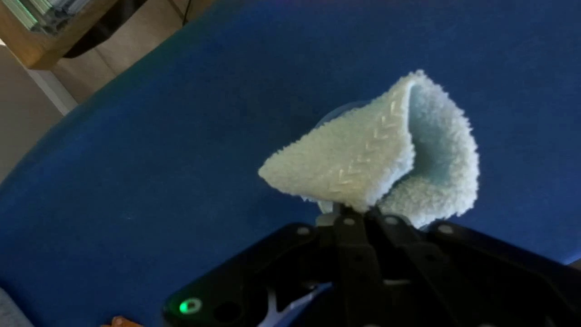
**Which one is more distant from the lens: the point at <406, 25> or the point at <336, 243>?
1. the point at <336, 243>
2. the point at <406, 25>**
2

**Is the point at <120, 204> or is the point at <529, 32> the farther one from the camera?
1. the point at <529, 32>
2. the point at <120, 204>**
2

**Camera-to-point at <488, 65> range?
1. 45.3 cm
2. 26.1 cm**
2

